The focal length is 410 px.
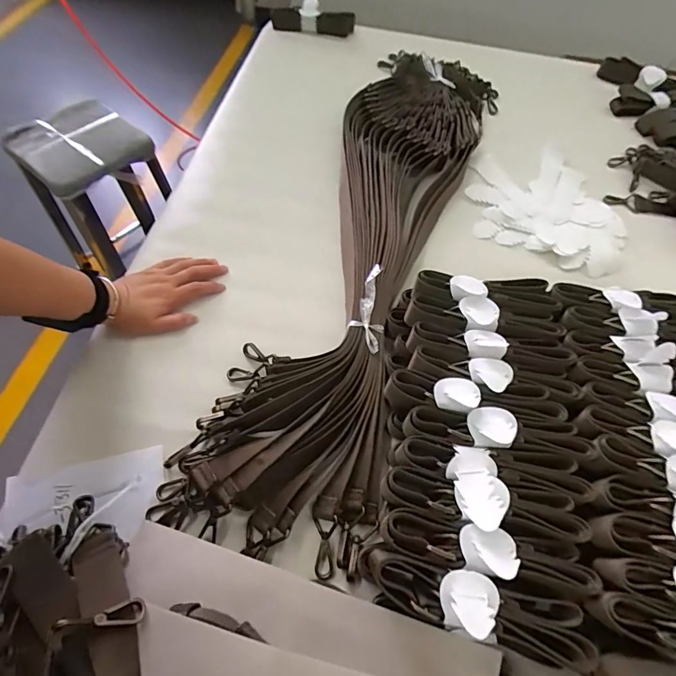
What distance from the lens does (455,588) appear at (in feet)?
1.16

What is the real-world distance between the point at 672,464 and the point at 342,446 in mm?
345

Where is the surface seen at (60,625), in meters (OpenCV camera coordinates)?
(-0.197, 0.204, 0.291)

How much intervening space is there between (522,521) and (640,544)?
0.366 feet

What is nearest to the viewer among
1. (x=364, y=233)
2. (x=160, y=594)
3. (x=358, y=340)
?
(x=160, y=594)

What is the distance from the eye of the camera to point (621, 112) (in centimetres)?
90.3

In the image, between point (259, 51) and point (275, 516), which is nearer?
point (275, 516)

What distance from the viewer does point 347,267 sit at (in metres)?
0.61

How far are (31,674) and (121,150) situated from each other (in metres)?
1.16

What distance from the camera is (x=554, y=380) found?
484 millimetres

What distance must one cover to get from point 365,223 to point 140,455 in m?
0.47

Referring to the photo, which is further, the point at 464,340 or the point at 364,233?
the point at 364,233

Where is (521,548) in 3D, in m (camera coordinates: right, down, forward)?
(0.171, 0.197, 0.383)

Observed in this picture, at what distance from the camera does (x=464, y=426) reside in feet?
1.44

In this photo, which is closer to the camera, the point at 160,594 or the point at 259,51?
the point at 160,594

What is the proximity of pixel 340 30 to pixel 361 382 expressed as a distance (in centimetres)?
96.4

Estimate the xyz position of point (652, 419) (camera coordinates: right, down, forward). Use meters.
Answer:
(0.350, 0.091, 0.455)

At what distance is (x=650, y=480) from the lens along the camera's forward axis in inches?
16.59

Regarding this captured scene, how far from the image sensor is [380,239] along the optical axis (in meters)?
0.65

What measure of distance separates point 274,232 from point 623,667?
622mm

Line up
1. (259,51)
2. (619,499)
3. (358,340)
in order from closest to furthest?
(619,499), (358,340), (259,51)

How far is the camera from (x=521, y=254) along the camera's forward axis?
2.264 feet

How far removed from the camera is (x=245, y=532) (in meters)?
0.44
